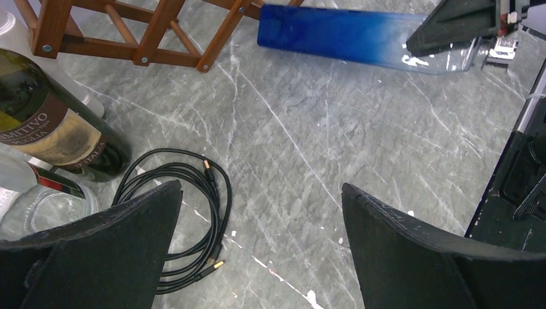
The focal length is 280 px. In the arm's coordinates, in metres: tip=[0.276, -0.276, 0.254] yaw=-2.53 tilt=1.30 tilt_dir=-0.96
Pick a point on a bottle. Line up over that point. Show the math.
Bottle: at (51, 128)
Going straight down, the gripper lands at: (266, 242)
Offset right in the image ≈ -0.202 m
Offset up in the image ≈ 0.081 m
Image right, in the arm's axes = (cos(yaw), sin(yaw)) = (cos(-2.53), sin(-2.53)) = (-0.819, -0.574)
Image up, in the arm's axes = (-sin(yaw), cos(yaw)) = (0.574, -0.819)
Move = offset right * image right + offset up * image up = -0.202 * (-0.819, -0.574) + 0.081 * (0.574, -0.819) = (0.212, 0.050) m
Goal = tip + move = (0.276, -0.276) + (0.212, 0.050) = (0.488, -0.226) m
Distance to move = sqrt(0.212^2 + 0.050^2) = 0.218 m
Lined up to begin with (within 0.02 m)? 0.218 >= 0.02, so no
